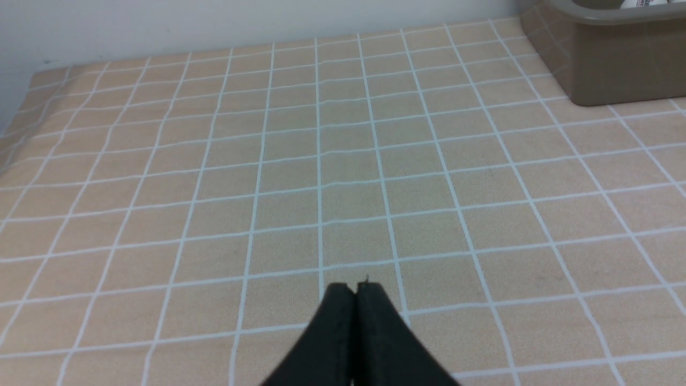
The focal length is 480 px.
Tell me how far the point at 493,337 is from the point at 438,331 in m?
0.029

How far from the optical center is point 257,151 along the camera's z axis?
40.6 cm

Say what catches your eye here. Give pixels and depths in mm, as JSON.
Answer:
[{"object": "box", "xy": [616, 69], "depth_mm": 370}]

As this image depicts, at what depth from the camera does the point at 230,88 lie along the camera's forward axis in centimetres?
49.1

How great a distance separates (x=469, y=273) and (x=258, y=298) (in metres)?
0.127

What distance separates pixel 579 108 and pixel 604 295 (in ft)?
0.629

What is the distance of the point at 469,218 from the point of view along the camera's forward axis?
32.3cm

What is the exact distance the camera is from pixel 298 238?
32.6 centimetres

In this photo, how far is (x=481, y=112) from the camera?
0.413 metres

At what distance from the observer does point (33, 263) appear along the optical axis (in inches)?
13.10

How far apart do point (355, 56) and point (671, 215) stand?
1.081ft

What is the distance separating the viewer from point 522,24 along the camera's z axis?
0.515 m

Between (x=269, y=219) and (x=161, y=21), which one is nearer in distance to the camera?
(x=269, y=219)

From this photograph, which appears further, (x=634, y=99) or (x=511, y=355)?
(x=634, y=99)

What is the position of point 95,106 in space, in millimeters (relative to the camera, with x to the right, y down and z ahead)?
(-252, -94, 490)

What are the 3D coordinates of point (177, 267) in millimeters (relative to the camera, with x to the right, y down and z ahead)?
(-110, 44, 317)

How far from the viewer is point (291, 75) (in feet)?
1.633

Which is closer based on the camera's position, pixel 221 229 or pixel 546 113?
pixel 221 229
